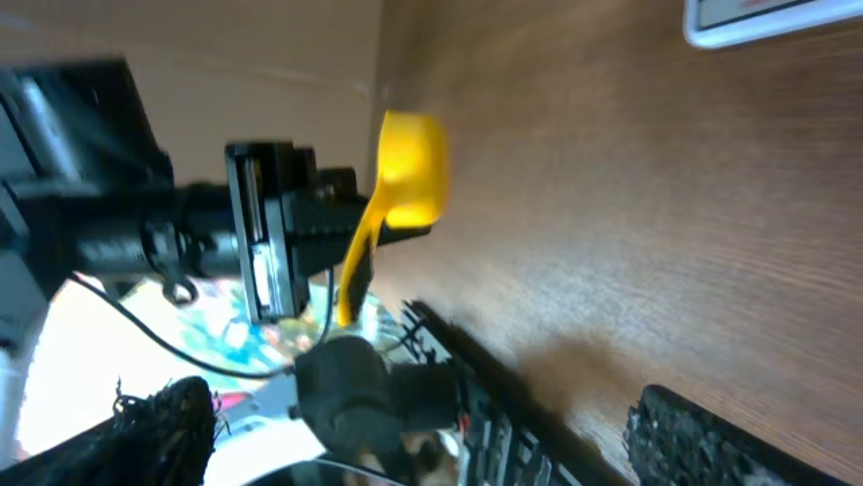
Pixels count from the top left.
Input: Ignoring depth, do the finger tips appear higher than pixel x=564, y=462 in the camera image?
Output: Yes.
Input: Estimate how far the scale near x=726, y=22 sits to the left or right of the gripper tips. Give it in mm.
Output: It comes to 138 millimeters right.
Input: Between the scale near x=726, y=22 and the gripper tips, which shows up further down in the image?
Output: In the image, the gripper tips appear further down.
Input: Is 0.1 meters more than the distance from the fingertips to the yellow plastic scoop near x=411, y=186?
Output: no
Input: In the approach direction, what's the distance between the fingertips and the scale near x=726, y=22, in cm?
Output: The scale near x=726, y=22 is 15.6 centimeters ahead.
